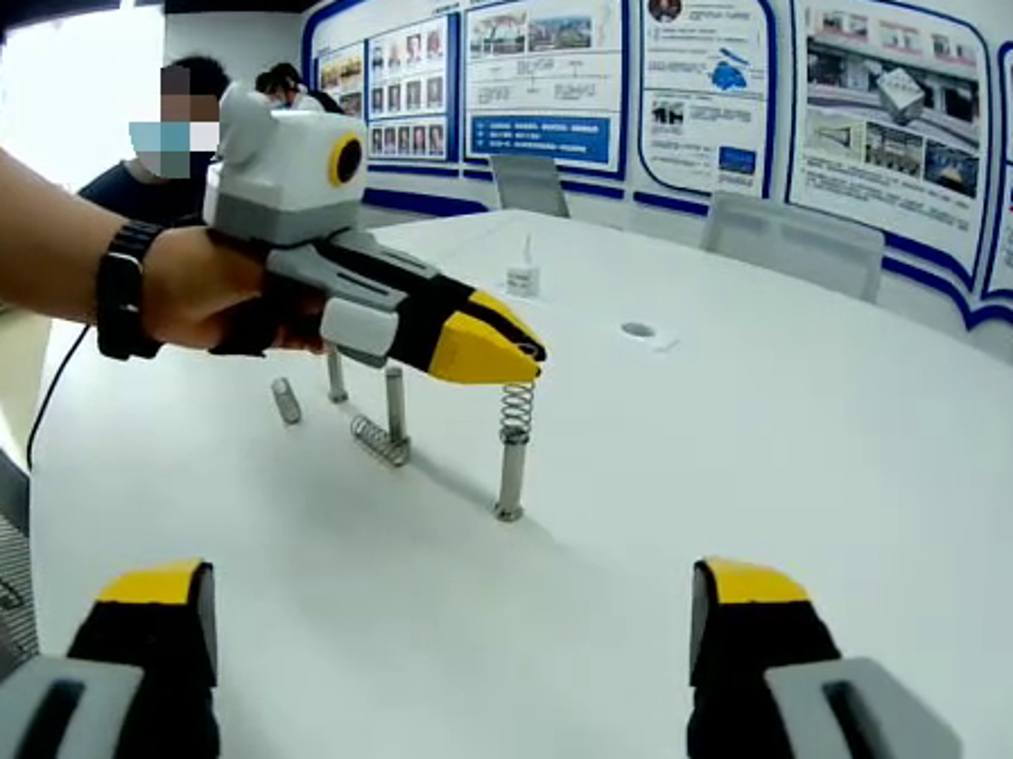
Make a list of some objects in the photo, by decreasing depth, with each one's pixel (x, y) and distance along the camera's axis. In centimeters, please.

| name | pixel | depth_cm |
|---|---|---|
| gray mesh chair | [521, 181] | 207.6 |
| gray mesh chair | [842, 256] | 73.2 |
| metal bolt | [396, 428] | 31.8 |
| metal bolt | [509, 495] | 25.3 |
| black wristband | [118, 326] | 20.2 |

